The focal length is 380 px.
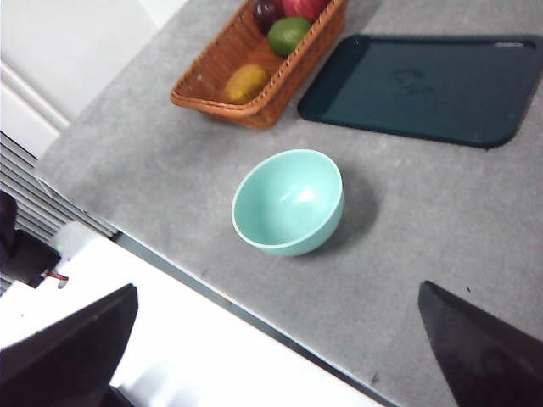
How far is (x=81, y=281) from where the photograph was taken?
51.9cm

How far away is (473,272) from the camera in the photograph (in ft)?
1.070

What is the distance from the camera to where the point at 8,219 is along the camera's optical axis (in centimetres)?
48.0

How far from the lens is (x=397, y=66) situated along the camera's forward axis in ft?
1.647

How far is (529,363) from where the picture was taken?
76mm

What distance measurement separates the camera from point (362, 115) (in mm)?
476

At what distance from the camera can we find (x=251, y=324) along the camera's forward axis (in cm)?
38.8

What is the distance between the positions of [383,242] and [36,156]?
145.2 cm

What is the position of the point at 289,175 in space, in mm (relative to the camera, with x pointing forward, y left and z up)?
(436, -13, 31)

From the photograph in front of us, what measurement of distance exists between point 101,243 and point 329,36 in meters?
0.448

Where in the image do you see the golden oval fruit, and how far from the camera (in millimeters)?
(246, 81), 530 millimeters

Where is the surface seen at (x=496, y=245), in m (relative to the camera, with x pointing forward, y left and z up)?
(0.331, -0.188, -0.037)

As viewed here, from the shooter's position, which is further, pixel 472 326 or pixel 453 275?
pixel 453 275

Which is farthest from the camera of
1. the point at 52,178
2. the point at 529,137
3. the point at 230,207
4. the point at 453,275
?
the point at 52,178

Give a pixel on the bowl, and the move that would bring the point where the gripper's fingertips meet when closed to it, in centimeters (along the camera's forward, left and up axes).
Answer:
[289,200], offset (31.5, -1.2, 3.2)

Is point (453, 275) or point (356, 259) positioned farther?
point (356, 259)

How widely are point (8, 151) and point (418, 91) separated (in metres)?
1.409

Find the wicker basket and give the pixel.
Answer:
(222,94)

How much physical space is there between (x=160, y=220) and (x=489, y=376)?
1.590ft

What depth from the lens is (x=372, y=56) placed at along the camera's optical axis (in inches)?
20.96
